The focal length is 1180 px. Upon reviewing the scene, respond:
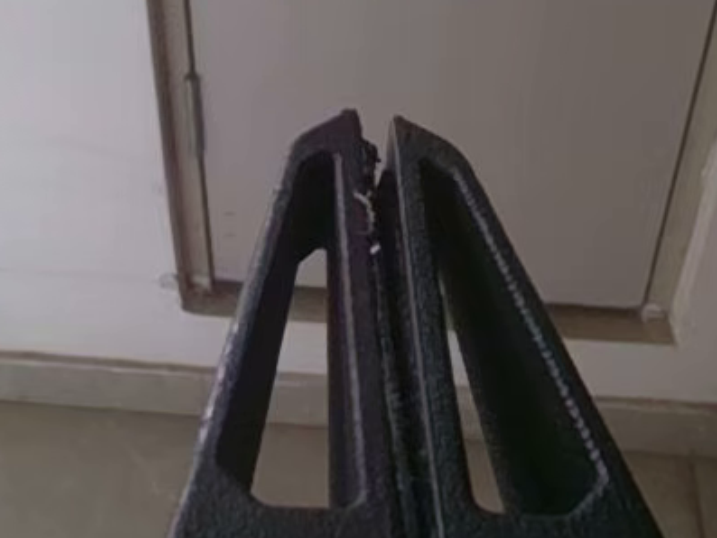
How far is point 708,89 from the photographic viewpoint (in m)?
1.164

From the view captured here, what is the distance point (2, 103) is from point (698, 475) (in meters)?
0.904

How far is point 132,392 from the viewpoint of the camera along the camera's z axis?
1.496 meters

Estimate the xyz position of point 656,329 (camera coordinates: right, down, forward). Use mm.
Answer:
(334, 66, 1372)

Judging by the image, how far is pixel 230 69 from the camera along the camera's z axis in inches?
47.01

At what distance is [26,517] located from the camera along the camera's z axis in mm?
1403

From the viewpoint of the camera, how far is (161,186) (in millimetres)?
1270

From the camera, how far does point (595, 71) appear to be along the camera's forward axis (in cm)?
115.9

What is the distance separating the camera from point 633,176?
1247mm

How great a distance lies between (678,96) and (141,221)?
0.581 meters

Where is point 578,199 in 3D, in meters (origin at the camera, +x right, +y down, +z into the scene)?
(0.232, -0.076, 1.277)

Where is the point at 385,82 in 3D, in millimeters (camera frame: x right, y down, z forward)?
(26, -190, 1188)

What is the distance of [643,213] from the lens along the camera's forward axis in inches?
50.48

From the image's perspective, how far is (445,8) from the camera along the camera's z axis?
1.123 metres
